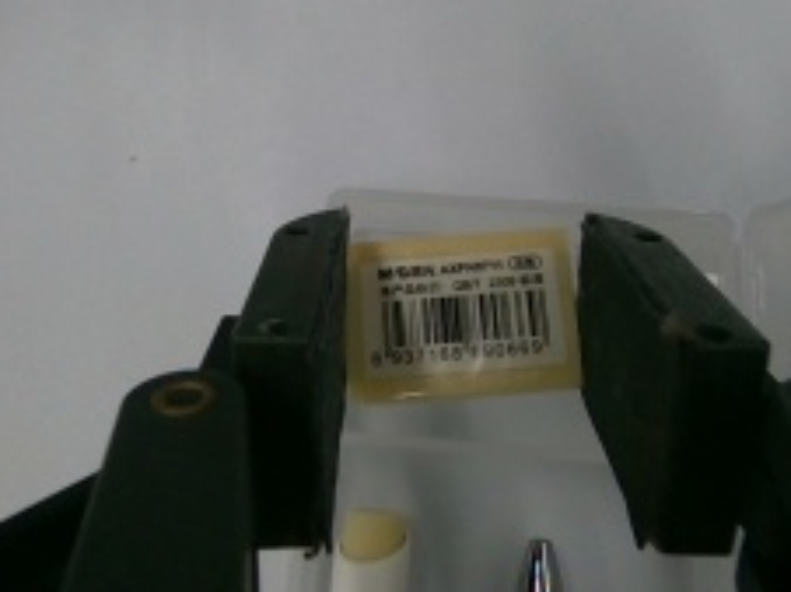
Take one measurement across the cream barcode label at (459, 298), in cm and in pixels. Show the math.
Actual size ≈ 2.0 cm
Edges: (455, 235), (465, 393)
Size in the image = √((465 - 455)² + (393 - 235)²) = 158 px
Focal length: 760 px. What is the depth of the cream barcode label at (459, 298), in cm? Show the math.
Depth = focal length × actual size / size in the image = 760 × 2.0 / 158 = 9.6 cm
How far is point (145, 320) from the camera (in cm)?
15.2
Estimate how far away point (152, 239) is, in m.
0.156
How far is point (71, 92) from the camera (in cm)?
16.7
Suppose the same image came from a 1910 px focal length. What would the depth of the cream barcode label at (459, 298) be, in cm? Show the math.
Depth = focal length × actual size / size in the image = 1910 × 2.0 / 158 = 24.2 cm
